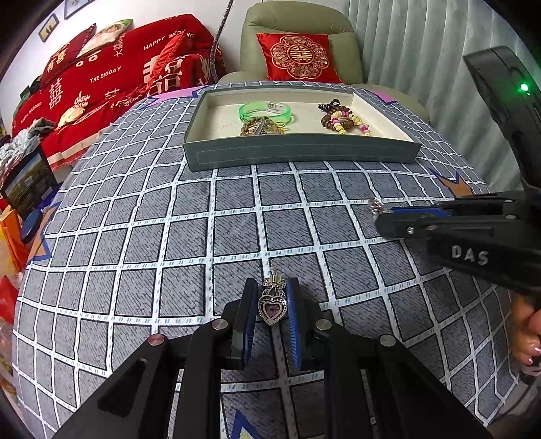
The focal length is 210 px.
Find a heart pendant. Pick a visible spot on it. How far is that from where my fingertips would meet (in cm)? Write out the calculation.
Where the fingertips would meet: pixel (272, 285), depth ≈ 13.1 cm
Heart pendant: pixel (271, 309), depth ≈ 11.7 cm
Forward = object depth − fingertip depth = 11.7 − 13.1 = -1.4 cm
Right of the fingertips ≈ -0.1 cm
Down from the fingertips ≈ 1.1 cm
Distance = √(forward² + right² + down²) = √((-1.4)² + (-0.1)² + 1.1²) = 1.8 cm
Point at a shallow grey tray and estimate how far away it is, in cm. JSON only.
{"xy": [298, 155], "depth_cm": 20.4}
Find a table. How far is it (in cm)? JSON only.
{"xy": [135, 236], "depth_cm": 14.9}
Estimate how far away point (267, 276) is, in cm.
13.5
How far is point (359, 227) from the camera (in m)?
0.162
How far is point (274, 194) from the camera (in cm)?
17.9
